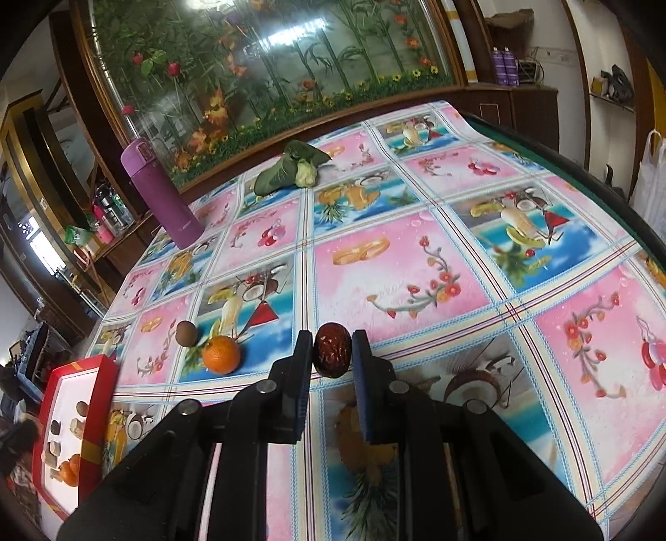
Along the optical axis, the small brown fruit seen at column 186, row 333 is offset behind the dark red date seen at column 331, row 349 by 0.103 meters.
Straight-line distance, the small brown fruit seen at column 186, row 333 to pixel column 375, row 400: 0.210 meters.
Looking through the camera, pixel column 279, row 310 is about 0.217 meters away.
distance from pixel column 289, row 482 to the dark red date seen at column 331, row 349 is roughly 0.089 meters
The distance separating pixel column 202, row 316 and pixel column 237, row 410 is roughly 0.217 meters.
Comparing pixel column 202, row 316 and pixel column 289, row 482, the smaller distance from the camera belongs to pixel column 289, row 482.
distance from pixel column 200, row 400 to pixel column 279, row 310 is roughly 0.106 meters
